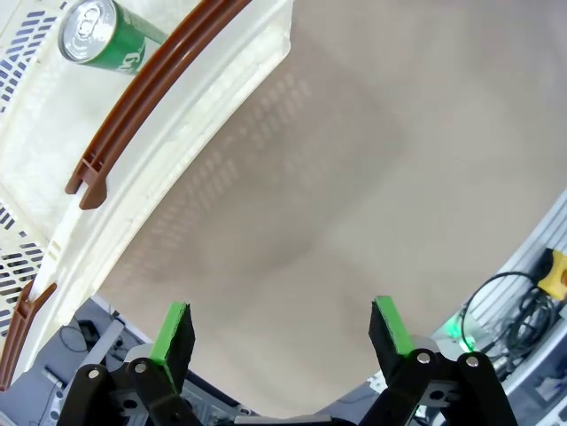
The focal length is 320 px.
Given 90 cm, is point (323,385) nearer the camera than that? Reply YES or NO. YES.
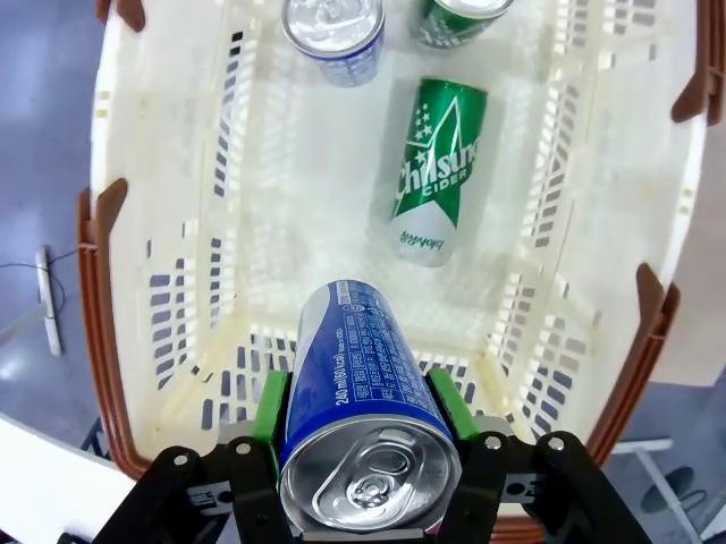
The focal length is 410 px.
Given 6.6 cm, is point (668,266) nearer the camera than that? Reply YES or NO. NO.
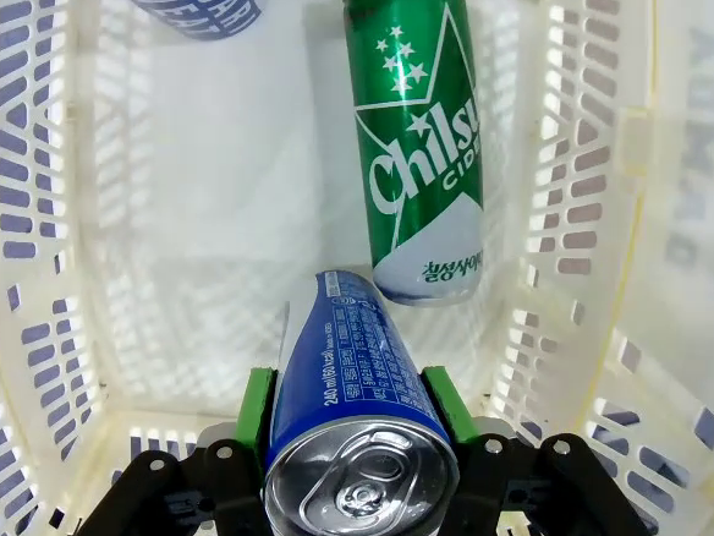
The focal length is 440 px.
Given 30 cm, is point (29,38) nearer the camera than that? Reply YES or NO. YES.
